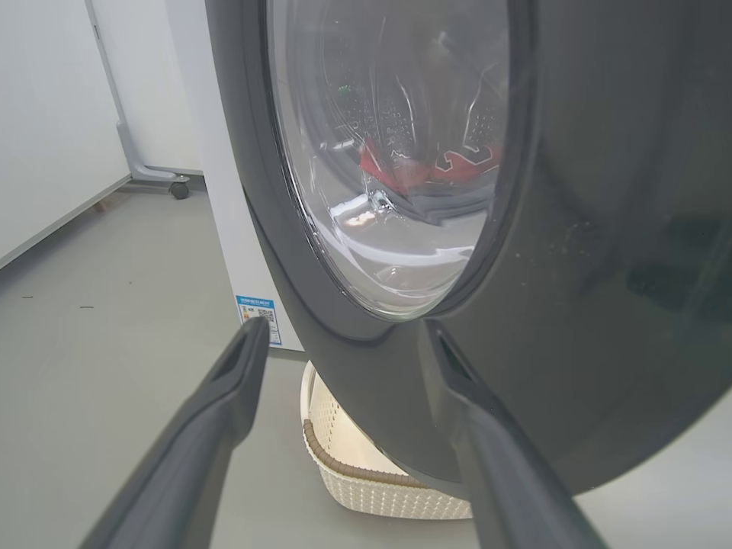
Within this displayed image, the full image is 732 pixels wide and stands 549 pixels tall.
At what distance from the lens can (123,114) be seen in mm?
1125

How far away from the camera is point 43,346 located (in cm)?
68.1

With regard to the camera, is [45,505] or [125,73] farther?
[125,73]

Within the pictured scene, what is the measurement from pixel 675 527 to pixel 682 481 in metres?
0.08

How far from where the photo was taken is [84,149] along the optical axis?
997 millimetres

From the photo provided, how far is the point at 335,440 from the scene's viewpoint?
1.745 feet

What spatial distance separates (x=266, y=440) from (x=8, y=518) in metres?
0.35

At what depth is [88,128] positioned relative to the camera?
1002mm

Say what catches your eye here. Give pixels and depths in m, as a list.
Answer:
- washing machine (224,191): 0.500 m

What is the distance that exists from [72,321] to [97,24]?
0.82m

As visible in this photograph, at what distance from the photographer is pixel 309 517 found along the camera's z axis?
0.46m

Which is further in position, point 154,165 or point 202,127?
point 154,165

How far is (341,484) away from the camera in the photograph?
37.8 cm

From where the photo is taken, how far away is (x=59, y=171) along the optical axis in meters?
0.93

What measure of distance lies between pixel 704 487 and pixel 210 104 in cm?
82.0

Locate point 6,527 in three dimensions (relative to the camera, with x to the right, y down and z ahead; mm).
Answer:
(-465, 327, 420)

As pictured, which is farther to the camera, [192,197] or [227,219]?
[192,197]

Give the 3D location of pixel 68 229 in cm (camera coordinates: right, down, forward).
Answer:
(-89.1, -13.5, 106.1)
